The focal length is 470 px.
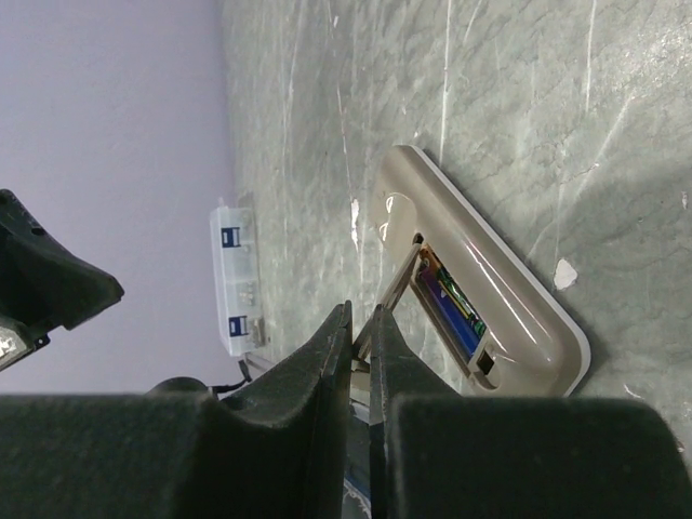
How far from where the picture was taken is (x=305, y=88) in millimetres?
381

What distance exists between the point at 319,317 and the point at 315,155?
5.25 inches

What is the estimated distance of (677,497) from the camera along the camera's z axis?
28mm

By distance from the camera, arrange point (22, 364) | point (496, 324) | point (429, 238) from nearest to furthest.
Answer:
point (496, 324) → point (429, 238) → point (22, 364)

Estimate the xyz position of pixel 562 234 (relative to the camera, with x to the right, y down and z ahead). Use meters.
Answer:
(0.069, -0.008, 0.143)

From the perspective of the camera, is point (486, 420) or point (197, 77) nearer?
point (486, 420)

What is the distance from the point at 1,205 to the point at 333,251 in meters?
0.22

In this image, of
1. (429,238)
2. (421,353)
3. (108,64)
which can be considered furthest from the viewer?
(108,64)

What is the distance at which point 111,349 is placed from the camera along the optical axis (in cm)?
72.4

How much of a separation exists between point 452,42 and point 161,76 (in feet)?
2.38

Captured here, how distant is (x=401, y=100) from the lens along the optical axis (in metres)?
0.23

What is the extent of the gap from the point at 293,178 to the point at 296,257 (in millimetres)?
74

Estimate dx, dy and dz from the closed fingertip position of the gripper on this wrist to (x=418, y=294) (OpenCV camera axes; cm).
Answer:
(2.4, -0.3, 4.4)

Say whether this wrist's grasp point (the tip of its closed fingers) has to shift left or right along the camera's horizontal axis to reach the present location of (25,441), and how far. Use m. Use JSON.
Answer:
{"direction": "left", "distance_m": 0.028}

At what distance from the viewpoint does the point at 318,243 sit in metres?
0.39

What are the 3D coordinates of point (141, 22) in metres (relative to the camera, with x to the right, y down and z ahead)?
(-0.335, -0.390, 0.790)

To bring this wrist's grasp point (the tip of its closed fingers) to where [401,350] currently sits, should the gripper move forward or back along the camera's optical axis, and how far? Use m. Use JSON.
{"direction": "back", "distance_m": 0.046}

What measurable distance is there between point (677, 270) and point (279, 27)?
1.397 feet

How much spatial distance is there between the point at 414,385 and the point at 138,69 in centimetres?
84.5

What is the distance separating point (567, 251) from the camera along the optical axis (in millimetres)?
142

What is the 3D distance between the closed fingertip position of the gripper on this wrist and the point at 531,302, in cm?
5.2

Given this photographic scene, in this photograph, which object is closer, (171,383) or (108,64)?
(171,383)

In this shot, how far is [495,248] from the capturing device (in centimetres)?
15.9

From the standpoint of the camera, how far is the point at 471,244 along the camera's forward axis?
162 millimetres

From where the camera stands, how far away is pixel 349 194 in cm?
31.0

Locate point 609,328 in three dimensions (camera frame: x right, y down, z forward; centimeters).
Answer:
(7.6, 2.0, 12.9)
